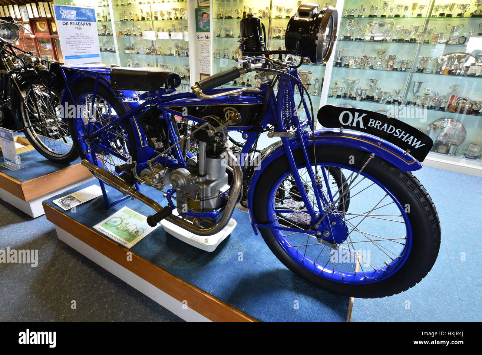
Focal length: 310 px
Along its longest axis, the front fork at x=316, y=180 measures 2.4 ft.
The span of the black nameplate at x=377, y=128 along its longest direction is 1.4 ft.
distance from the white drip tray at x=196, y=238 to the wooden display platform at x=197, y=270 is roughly 0.6 ft
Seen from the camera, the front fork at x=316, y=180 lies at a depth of 4.1 ft.
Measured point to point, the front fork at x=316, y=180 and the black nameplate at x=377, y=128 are 1.0 ft apart.
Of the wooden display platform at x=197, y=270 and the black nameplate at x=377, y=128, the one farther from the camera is the wooden display platform.
